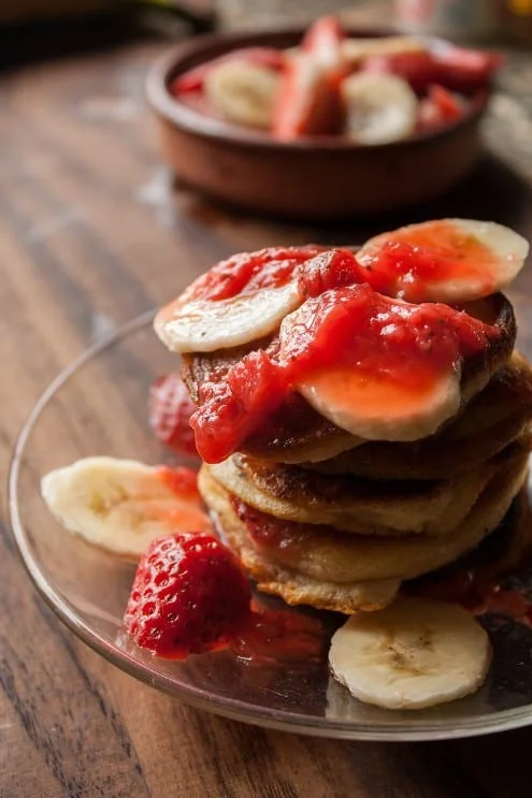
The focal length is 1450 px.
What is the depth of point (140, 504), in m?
0.37
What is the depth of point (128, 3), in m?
0.75
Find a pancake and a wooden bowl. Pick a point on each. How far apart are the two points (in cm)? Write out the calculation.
Pancake: at (320, 432), depth ~ 32.1 cm
Wooden bowl: at (301, 161), depth ~ 51.1 cm
Gap in the image plane ~ 9.1 cm
Depth gap = 51.1 - 32.1 = 19.0 cm
Distance = sqrt(gap in the image plane**2 + depth gap**2) = sqrt(9.1**2 + 19.0**2) = 21.1 cm
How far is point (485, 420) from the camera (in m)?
0.34
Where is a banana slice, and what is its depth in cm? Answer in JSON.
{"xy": [120, 504], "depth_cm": 36.9}
